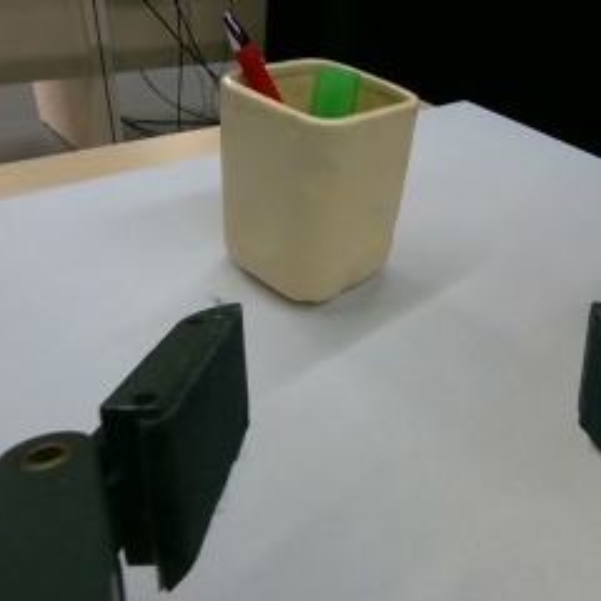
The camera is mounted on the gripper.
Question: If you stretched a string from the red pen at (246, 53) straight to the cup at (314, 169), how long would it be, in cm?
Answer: I'd say 6.9 cm.

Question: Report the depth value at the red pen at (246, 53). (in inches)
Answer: 10.4 in from the camera.

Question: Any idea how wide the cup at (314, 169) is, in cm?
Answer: My estimate is 9.7 cm.

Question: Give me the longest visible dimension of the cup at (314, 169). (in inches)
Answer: Around 5.5 in, longest side.

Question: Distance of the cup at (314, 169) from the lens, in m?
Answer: Roughly 0.254 m from the viewpoint.

